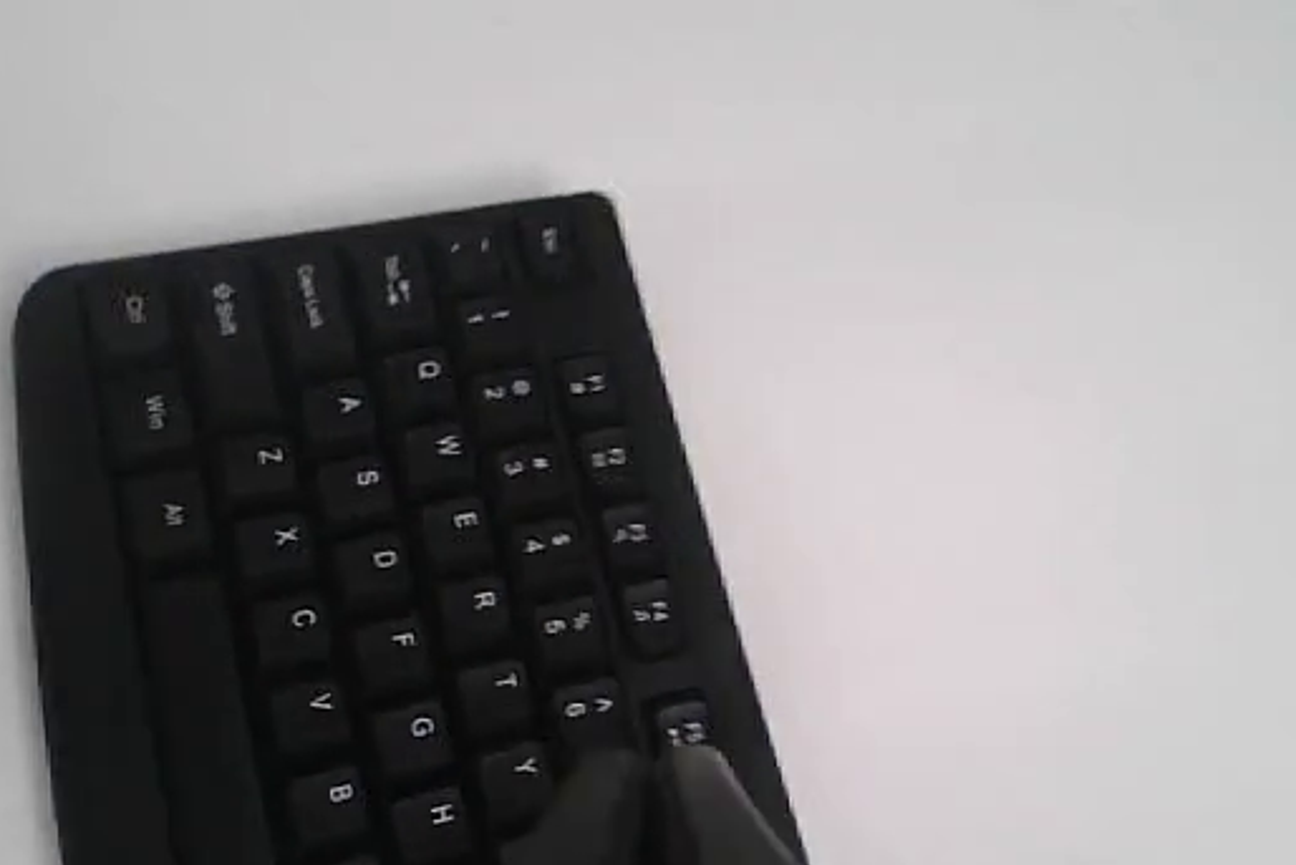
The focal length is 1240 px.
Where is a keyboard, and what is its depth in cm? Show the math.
Location: (371, 561)
Endpoints: (43, 719), (701, 525)
Size in pixels = sqrt((701 - 43)**2 + (719 - 525)**2) = 686 px
Physical size ~ 14.5 cm
Depth = focal length * physical size / size in pixels = 1240 * 14.5 / 686 = 26.2 cm
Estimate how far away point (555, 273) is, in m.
0.294
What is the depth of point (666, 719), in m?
0.268
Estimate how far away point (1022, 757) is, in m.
0.307
